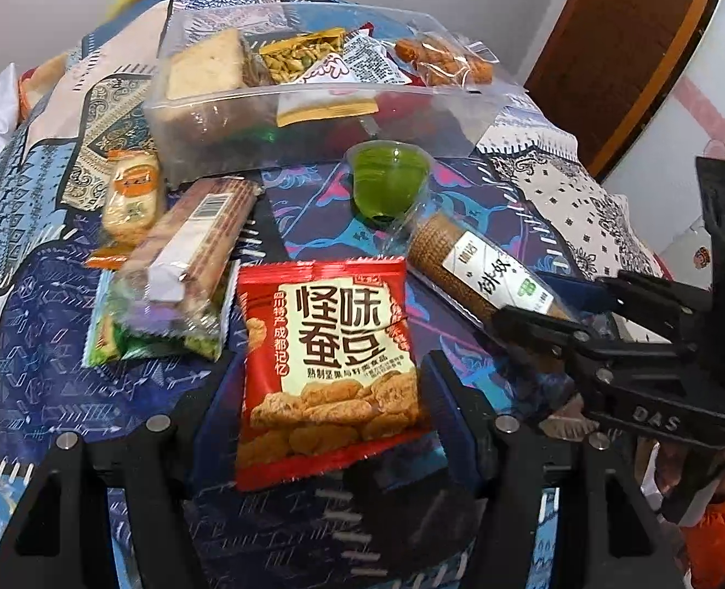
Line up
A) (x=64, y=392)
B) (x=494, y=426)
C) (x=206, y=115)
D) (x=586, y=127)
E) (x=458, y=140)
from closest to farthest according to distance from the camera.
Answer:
(x=494, y=426), (x=64, y=392), (x=206, y=115), (x=458, y=140), (x=586, y=127)

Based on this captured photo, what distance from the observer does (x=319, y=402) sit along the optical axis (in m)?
0.11

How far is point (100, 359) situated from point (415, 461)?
5.81 inches

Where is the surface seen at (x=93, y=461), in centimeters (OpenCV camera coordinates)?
(-6.4, 4.3, 5.5)

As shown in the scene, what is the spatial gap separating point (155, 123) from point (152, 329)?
12.2cm

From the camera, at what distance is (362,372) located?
12.2 centimetres

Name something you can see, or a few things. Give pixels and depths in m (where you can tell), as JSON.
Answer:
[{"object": "red snack bag", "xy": [328, 355], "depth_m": 0.124}, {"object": "clear plastic box", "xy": [310, 108]}, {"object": "long striped biscuit pack", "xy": [190, 256], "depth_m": 0.122}, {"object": "wooden door", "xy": [629, 26]}, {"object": "small orange pack", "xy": [130, 191], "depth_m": 0.158}, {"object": "green pack", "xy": [109, 337], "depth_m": 0.117}]

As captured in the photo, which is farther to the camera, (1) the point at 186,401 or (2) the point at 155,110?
(2) the point at 155,110

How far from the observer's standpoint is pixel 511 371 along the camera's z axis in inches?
6.58

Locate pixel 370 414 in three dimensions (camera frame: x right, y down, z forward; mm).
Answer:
(3, 41, 111)

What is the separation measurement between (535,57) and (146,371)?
7.821 ft

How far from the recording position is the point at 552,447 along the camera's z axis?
0.231 ft

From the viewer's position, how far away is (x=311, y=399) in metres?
0.11

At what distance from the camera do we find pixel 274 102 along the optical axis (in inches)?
6.51

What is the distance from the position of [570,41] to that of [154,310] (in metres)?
2.26

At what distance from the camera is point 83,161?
19.7 cm

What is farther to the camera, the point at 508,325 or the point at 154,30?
the point at 154,30

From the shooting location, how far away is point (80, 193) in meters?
0.18
